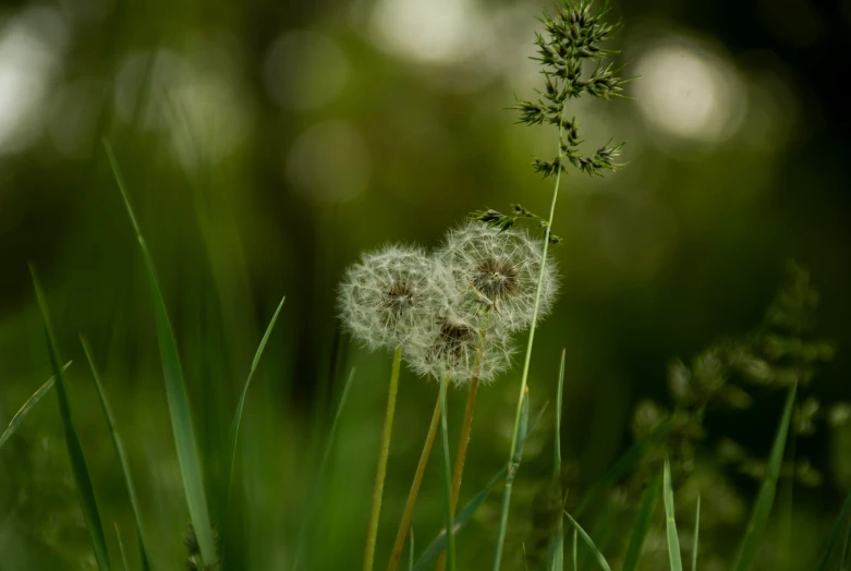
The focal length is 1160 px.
Input: How far is it from the dandelion seed at pixel x=498, y=272 over to the curved grass blade at pixel x=175, y=390, in inches?
Output: 5.4
Input: Hey, how wide's the dandelion seed at pixel x=498, y=272, in inches?
Output: 1.9
